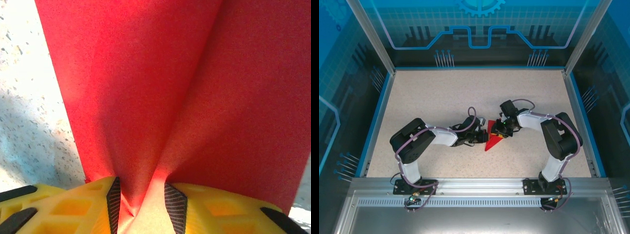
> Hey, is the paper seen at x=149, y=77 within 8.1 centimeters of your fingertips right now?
yes
